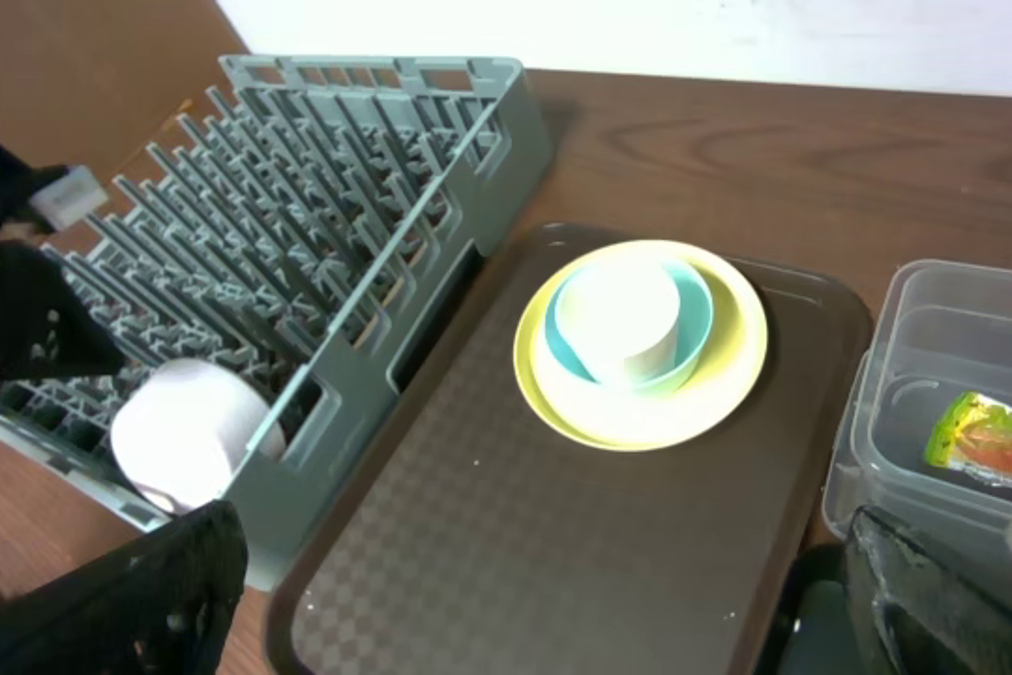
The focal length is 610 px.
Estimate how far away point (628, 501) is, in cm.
39.6
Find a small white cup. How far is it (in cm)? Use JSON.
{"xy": [190, 419], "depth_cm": 40.9}
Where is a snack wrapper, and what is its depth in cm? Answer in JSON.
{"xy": [994, 443], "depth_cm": 33.4}
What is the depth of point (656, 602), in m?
0.357
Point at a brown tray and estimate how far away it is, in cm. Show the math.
Location: (518, 554)
Endpoints: (388, 419), (793, 555)
Size in pixels = sqrt((793 - 388)^2 + (555 - 419)^2) = 427 px
Physical size ≈ 29.8 cm
Distance = focal length * physical size / size in pixels = 610 * 29.8 / 427 = 42.6 cm
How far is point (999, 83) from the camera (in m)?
0.501
